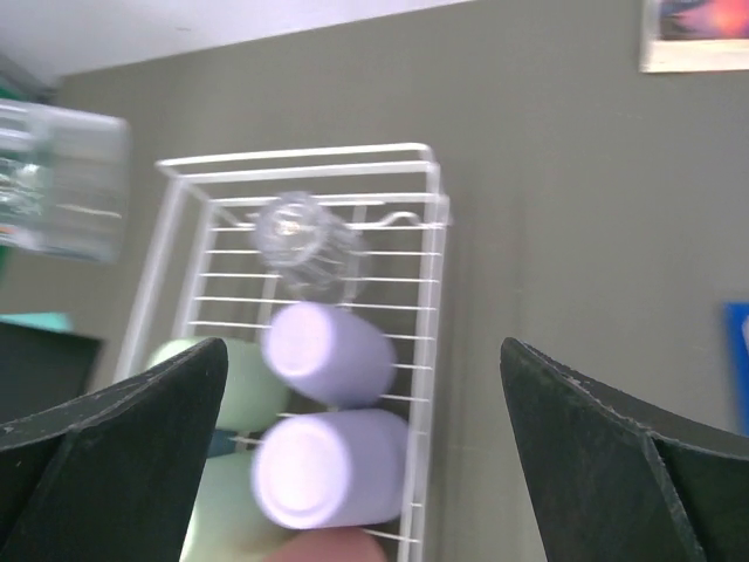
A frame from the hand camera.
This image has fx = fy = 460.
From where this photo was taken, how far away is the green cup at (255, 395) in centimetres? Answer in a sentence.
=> Seen from the camera, the green cup at (255, 395) lies at a depth of 36.7 cm.
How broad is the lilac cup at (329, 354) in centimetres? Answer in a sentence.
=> Measured across, the lilac cup at (329, 354) comes to 6.5 cm.
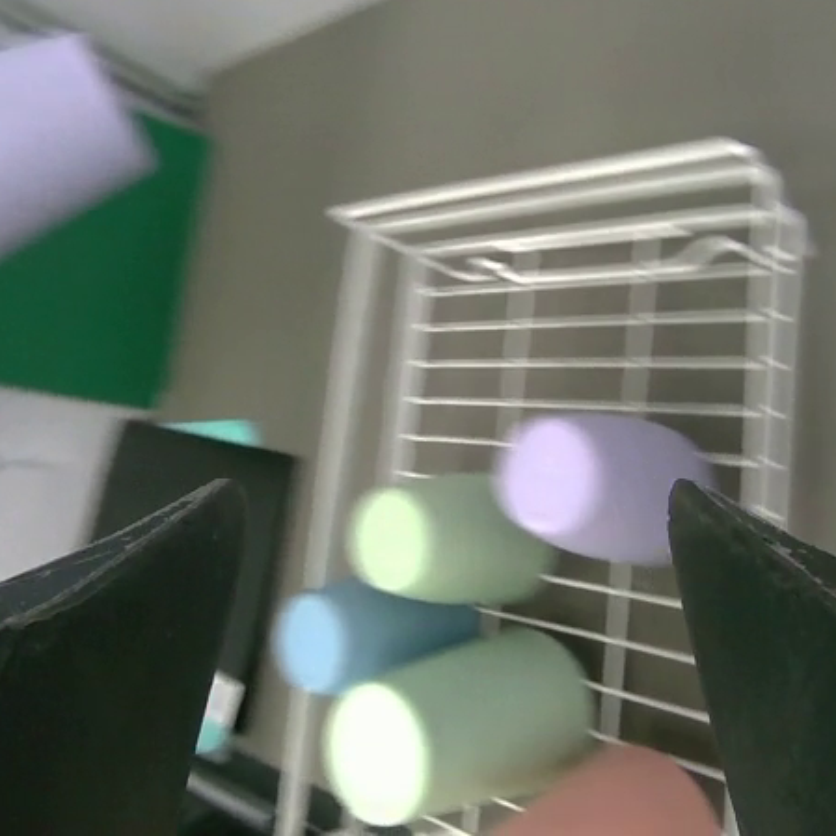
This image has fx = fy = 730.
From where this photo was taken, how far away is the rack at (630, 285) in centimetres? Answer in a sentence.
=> Seen from the camera, the rack at (630, 285) lies at a depth of 48.5 cm.
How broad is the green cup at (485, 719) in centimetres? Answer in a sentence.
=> Measured across, the green cup at (485, 719) comes to 6.9 cm.
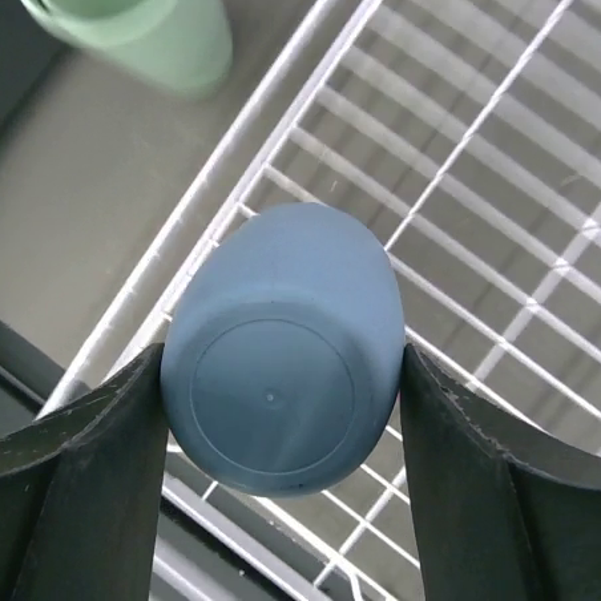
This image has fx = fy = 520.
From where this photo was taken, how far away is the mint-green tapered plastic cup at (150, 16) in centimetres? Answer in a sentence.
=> Seen from the camera, the mint-green tapered plastic cup at (150, 16) lies at a depth of 23.5 cm.
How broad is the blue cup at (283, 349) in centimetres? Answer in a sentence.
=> Measured across, the blue cup at (283, 349) comes to 5.3 cm.
